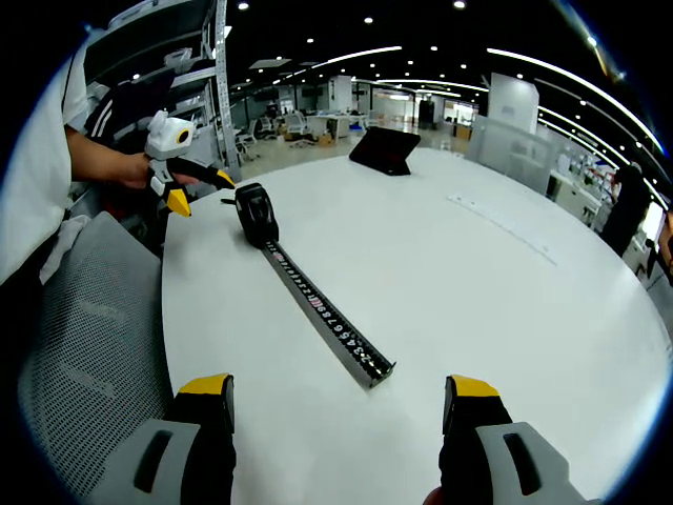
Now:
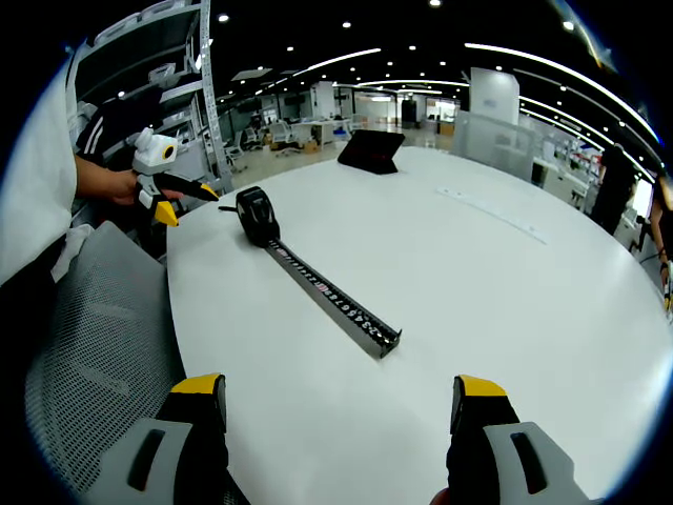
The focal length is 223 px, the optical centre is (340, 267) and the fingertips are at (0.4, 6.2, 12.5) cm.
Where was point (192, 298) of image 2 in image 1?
[185, 299]
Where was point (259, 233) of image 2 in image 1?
[255, 233]
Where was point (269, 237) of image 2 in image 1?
[267, 238]
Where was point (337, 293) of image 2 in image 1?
[331, 310]
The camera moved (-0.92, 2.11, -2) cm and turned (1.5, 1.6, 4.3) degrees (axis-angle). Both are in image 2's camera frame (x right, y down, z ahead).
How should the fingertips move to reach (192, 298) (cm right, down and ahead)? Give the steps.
Match in image 1: (185, 299)
Lens distortion: too large to triangulate
Estimated depth ≈ 26.5 cm
Right of the camera ≈ -20.9 cm
Down from the camera ≈ 4.4 cm
Offset = (right, down, depth) - fingertips = (-20.9, 4.4, 26.5) - (0.4, 6.2, 12.5) = (-21.3, -1.8, 14.0) cm
Between the fingers? no
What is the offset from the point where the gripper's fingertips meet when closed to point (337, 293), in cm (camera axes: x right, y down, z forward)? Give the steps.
Match in image 1: (331, 310)
Lens distortion: small
Without the rotation = (331, 310) rotated by (-1.5, -1.6, -4.3) degrees = (328, 317)
Shift in y = 317 - 293 = 24 px
Pixels from centre = 317 - 267 = 50 px
Depth = (focal length * move down - pixels from centre * move ahead) / shift = (223 * 2.11 - 50 * (-2)) / 24 = (470.53 - (-100)) / 24 = 570.53 / 24 = 23.8 cm
Right of the camera = (x - centre x) * depth / focal length = (337 - 340) * 23.8 / 223 = -0.3 cm
Down from the camera = (y - centre y) * depth / focal length = (293 - 267) * 23.8 / 223 = 2.8 cm
Offset = (right, down, depth) - fingertips = (-0.3, 2.8, 23.8) - (0.4, 6.2, 12.5) = (-0.7, -3.4, 11.3) cm
Between the fingers? no
